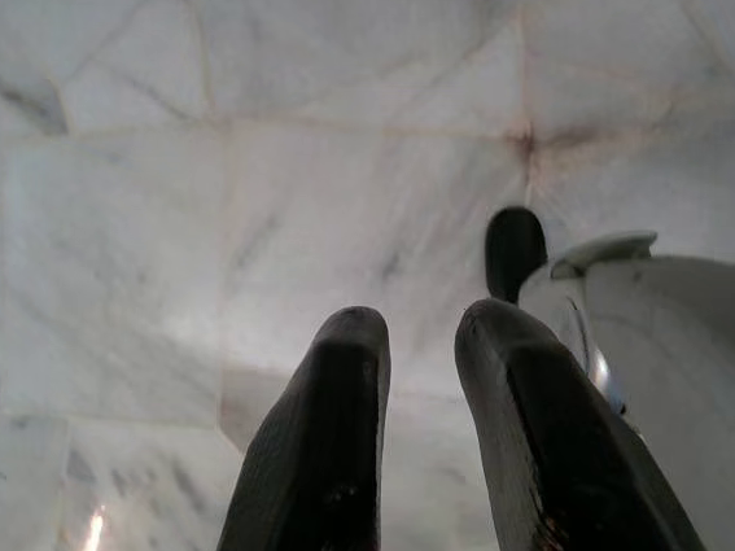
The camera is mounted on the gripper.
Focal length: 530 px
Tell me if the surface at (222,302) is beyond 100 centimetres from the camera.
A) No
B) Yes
A

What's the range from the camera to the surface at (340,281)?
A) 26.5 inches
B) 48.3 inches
A

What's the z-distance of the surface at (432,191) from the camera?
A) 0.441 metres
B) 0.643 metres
B

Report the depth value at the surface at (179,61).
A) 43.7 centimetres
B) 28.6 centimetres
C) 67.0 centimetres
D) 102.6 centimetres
C

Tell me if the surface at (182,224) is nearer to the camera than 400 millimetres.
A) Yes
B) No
B

